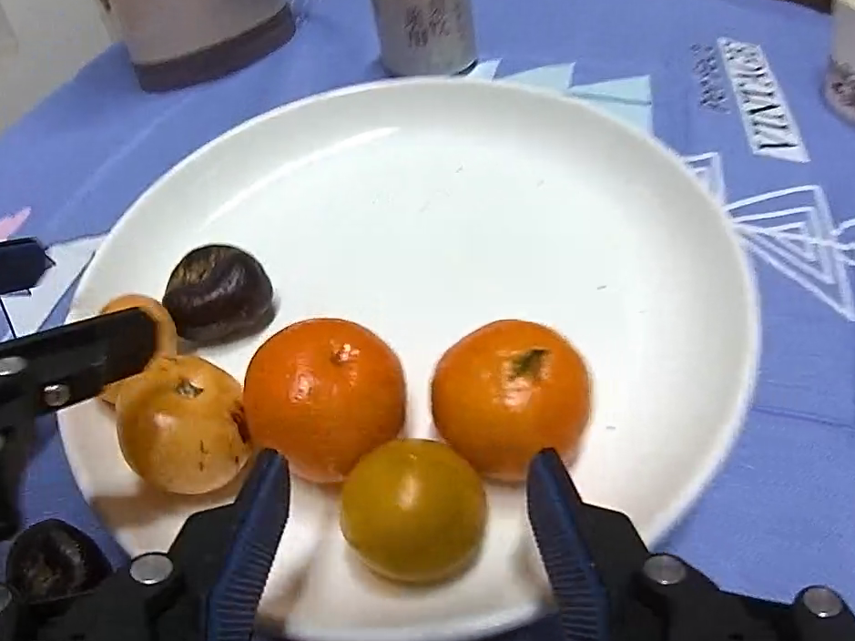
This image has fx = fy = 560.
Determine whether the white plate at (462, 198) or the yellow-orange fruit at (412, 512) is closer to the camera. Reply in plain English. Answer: The yellow-orange fruit is nearer the lens.
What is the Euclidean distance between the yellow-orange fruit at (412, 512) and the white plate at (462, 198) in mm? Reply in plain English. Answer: I get 162 mm.
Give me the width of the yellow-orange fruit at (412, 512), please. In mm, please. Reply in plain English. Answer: My estimate is 38 mm.
